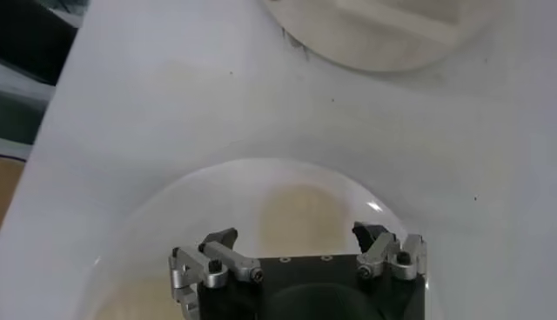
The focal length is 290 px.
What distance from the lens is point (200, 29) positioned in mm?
307

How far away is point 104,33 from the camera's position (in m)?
0.290

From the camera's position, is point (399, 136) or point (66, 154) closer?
point (66, 154)

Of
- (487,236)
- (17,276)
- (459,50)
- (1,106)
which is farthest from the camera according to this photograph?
(1,106)

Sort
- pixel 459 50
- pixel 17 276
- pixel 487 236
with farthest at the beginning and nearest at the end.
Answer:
pixel 459 50 → pixel 487 236 → pixel 17 276

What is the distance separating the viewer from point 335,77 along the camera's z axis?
12.63 inches

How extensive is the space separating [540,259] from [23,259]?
1.704ft

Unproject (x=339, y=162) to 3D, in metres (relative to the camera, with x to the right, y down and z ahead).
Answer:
(0.063, -0.003, 0.305)

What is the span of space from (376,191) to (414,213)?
0.159 ft

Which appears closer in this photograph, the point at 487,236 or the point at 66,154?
the point at 66,154

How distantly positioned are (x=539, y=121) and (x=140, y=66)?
0.465 meters

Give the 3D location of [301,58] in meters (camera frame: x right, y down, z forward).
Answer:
(0.023, -0.119, 0.319)

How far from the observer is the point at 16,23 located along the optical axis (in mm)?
607

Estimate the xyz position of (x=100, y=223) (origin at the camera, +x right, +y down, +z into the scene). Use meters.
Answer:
(-0.166, 0.054, 0.261)

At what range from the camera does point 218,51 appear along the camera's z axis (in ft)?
1.003

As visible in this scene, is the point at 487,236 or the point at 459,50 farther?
the point at 459,50

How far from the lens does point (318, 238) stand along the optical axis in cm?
27.6

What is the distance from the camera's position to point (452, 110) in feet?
1.097

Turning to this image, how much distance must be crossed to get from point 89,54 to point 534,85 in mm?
515

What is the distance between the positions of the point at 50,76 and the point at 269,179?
0.750 meters

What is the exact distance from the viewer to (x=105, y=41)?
289 mm

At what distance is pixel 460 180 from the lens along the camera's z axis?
12.62 inches

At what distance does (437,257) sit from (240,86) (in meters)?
0.276
